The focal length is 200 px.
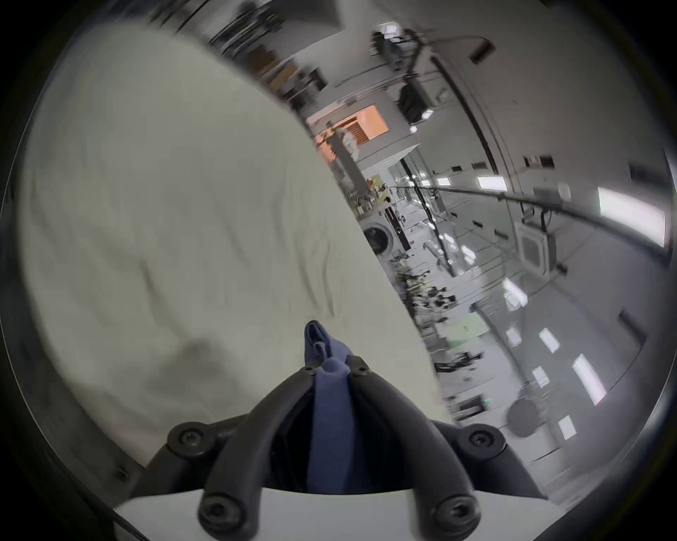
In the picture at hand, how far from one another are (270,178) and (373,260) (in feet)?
2.73

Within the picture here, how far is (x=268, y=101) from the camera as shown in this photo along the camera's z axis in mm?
592

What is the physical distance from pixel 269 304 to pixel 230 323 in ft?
0.23

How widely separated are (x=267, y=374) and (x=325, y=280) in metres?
0.26

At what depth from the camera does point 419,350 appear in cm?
122.6

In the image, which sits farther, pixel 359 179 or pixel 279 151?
pixel 359 179

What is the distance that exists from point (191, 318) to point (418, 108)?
6659 mm

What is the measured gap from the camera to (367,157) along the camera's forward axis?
19.971ft

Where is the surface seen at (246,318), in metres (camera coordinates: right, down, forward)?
(-0.101, 0.052, 0.200)

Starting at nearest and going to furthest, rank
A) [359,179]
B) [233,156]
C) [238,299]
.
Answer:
[238,299]
[233,156]
[359,179]

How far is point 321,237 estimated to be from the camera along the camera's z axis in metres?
0.51

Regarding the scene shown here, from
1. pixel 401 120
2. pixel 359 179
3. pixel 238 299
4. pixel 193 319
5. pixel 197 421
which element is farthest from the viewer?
pixel 401 120

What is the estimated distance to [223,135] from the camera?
0.26 m

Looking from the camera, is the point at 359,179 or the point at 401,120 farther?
the point at 401,120

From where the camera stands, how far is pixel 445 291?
5982 mm

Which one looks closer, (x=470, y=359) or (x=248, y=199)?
(x=248, y=199)

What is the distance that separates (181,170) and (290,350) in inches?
10.33

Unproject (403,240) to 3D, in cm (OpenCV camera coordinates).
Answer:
(75.0, -35.8, 225.0)

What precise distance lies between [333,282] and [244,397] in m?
0.33

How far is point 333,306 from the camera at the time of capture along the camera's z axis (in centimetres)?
40.6

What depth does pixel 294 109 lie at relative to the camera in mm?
4396

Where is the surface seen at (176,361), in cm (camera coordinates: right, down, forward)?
(-12.7, 7.1, 11.2)

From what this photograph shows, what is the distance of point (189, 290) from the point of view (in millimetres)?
148
